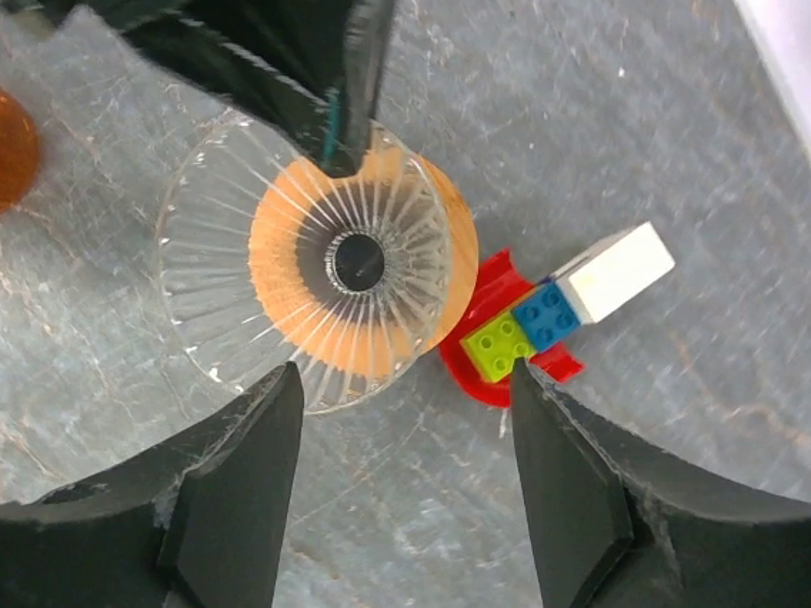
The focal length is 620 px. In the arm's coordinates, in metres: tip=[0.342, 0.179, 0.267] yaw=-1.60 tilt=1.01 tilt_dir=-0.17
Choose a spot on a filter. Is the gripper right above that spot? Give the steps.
Filter: pixel (307, 261)
Spot straight below the gripper: (350, 375)
Error right in the image ≈ -0.018 m
Error up in the image ≈ 0.046 m
Image right, in the arm's axes = (cos(yaw), sin(yaw)) = (cos(-1.60), sin(-1.60)) = (-0.029, -1.000)
Image up, in the arm's axes = (-sin(yaw), cos(yaw)) = (1.000, -0.029)
Move = error right · image right + error up · image up = -0.018 · (-0.029, -1.000) + 0.046 · (1.000, -0.029) = (0.047, 0.017) m
Target = tip + move = (0.342, 0.179) + (0.047, 0.017) = (0.389, 0.196) m
Length of the move = √(0.047² + 0.017²) = 0.050 m
Lined up (within 0.02 m)? 0.050 ≥ 0.02, so no
